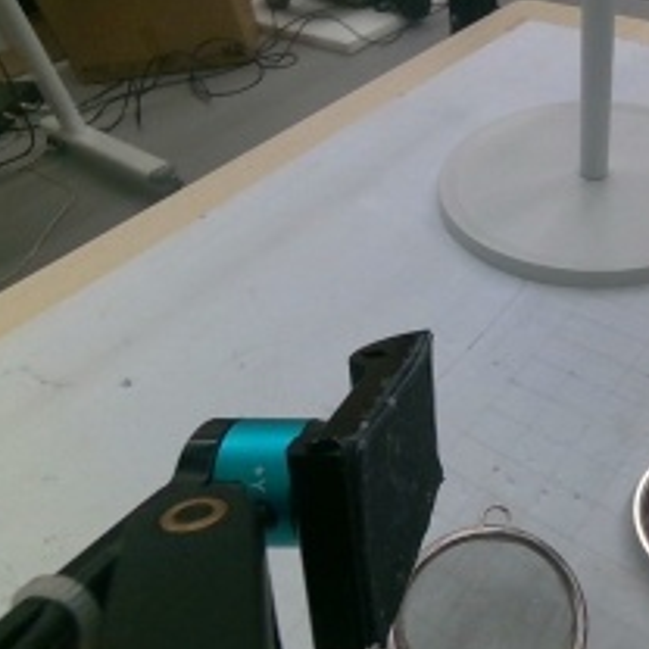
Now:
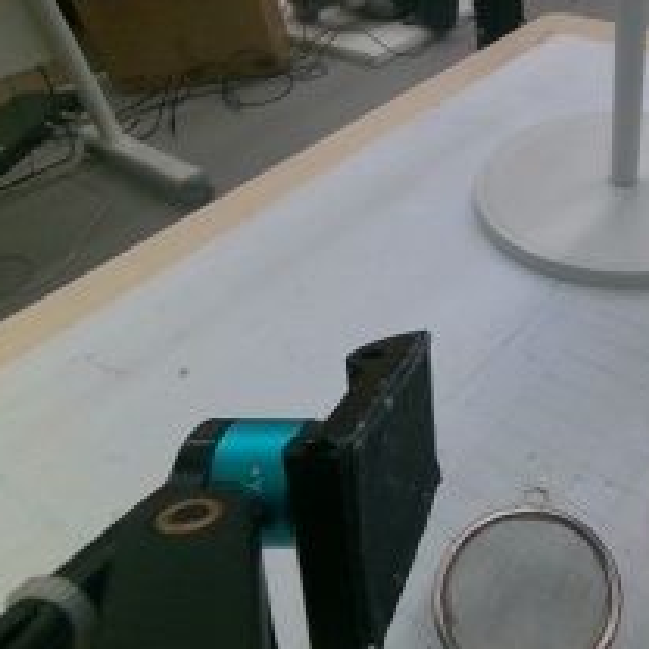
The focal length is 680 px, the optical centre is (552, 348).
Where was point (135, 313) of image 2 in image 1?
[77, 320]
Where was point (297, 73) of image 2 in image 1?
[268, 61]
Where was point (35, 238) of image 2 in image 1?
out of view
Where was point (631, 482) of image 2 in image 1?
[600, 495]
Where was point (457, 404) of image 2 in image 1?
hidden
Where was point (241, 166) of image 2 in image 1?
[210, 159]
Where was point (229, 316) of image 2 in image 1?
[177, 322]
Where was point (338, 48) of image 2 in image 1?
[310, 36]
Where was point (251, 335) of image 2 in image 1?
[200, 342]
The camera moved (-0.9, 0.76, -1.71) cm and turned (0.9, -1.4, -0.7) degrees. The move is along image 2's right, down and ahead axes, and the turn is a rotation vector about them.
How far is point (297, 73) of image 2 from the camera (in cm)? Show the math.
In image 1: (268, 61)
Lens distortion: small
Corrected for the turn = (268, 61) rotated by (-0.9, 1.4, 0.7) degrees = (292, 73)
Parallax in x = 292 - 297 = -5 px, too small to triangulate
Estimated depth: about 212.2 cm
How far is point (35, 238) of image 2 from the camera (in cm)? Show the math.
In image 1: out of view, so can't triangulate
Estimated depth: about 157.6 cm
